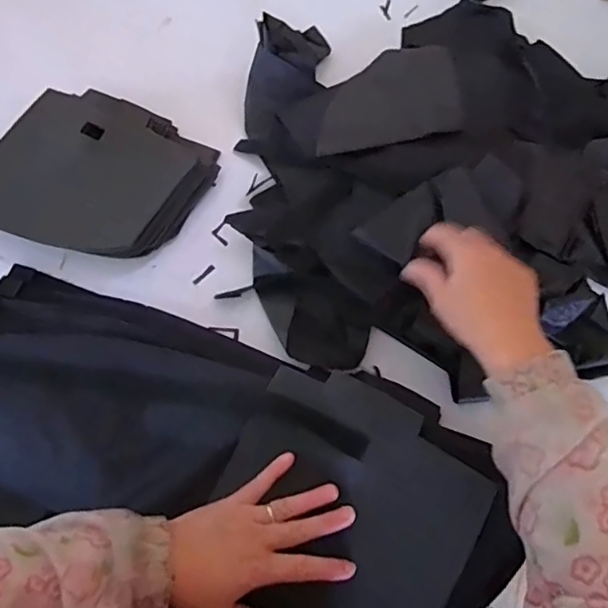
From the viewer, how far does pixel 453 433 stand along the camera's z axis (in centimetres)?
55.1

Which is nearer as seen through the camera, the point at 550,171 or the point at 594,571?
the point at 594,571

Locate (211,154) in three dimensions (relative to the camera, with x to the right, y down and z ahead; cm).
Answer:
(-11.3, -18.3, 65.0)

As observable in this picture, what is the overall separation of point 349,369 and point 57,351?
305 millimetres

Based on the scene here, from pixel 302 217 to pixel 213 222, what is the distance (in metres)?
0.113

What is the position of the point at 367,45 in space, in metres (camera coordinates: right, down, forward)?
(0.086, -0.352, 0.713)

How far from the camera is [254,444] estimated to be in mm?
519

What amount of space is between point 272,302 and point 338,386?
0.126 metres

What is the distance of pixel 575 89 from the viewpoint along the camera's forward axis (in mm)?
644

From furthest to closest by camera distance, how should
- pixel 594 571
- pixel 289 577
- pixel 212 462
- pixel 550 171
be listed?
pixel 550 171
pixel 212 462
pixel 289 577
pixel 594 571

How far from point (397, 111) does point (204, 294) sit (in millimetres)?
306

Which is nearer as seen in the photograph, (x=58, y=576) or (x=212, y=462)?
(x=58, y=576)

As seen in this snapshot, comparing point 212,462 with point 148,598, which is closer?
point 148,598

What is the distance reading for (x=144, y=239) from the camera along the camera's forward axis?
589 millimetres

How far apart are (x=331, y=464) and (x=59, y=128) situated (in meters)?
0.484

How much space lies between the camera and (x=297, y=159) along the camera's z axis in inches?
23.65

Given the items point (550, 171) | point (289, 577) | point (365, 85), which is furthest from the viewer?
point (365, 85)

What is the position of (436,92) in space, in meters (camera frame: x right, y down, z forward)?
(0.156, -0.250, 0.621)

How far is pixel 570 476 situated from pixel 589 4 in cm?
65.6

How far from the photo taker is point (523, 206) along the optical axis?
576mm

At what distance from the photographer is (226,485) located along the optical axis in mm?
514

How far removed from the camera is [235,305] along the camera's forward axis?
60.1cm

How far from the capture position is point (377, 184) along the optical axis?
0.591 metres
